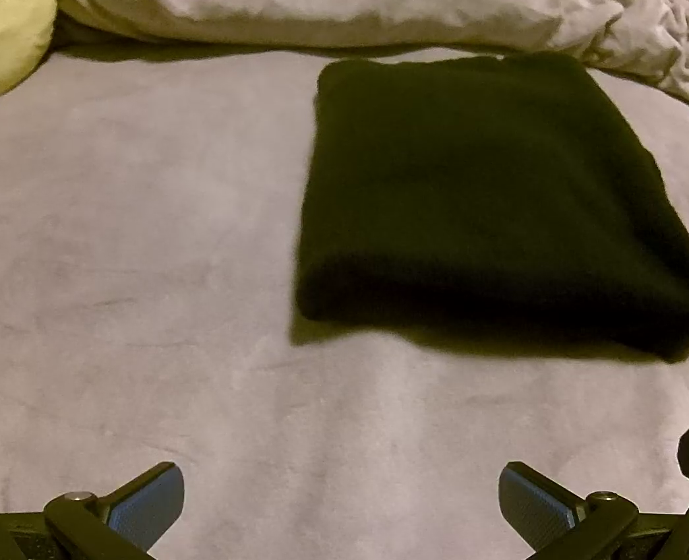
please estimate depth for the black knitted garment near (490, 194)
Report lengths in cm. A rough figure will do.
26cm
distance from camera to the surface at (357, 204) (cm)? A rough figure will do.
26cm
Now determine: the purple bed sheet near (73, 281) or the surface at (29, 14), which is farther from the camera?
the surface at (29, 14)
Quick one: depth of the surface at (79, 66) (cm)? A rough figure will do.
56cm
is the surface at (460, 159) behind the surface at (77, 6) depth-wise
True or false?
false
